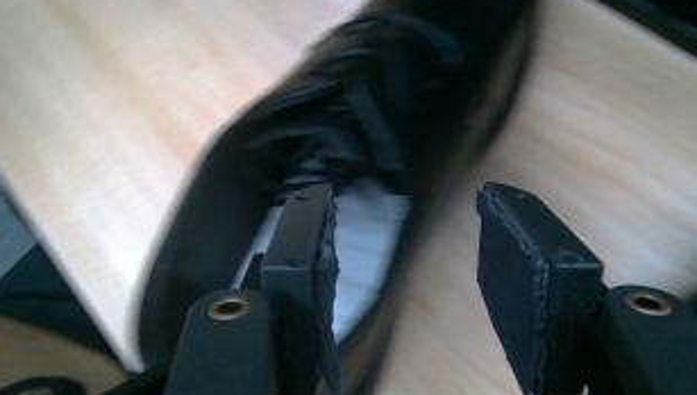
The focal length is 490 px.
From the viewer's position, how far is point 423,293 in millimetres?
229

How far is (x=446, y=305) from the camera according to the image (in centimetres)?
22.5

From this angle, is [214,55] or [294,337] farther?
[214,55]

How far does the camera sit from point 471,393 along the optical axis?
210mm

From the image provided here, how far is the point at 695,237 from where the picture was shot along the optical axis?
8.51 inches

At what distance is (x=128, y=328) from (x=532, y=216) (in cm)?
22.3

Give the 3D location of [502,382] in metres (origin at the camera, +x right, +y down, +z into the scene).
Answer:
(0.066, 0.079, 0.210)

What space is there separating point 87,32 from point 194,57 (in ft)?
0.270

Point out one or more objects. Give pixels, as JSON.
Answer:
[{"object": "shoe", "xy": [341, 144]}]

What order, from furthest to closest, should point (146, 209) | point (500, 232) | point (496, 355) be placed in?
point (146, 209)
point (496, 355)
point (500, 232)

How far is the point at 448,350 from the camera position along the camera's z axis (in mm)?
218

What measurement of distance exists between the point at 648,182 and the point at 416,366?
13.9 centimetres

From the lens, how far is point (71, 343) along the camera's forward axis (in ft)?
0.973

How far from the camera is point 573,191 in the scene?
233 mm

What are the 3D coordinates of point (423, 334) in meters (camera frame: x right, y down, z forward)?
(0.034, 0.062, 0.223)

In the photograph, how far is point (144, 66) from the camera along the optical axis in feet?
0.999
